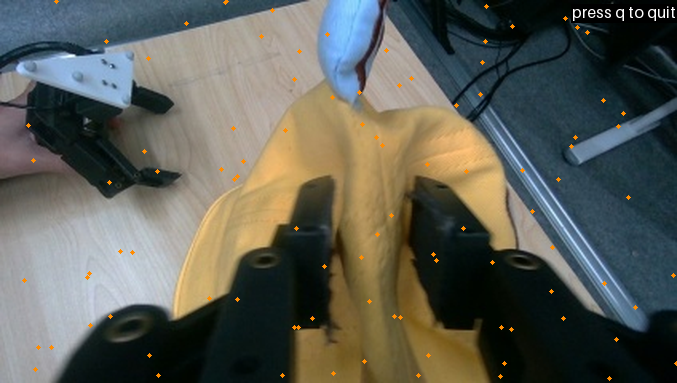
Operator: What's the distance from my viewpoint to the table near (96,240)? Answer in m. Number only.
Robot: 0.346
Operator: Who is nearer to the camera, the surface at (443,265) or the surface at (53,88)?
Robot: surface at (443,265)
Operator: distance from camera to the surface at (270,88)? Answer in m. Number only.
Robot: 0.454
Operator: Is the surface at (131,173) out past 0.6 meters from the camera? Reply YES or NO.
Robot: NO
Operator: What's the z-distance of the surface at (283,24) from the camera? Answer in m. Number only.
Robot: 0.497
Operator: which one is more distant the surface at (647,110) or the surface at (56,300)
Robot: surface at (647,110)
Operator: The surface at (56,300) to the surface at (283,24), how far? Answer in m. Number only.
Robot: 0.426
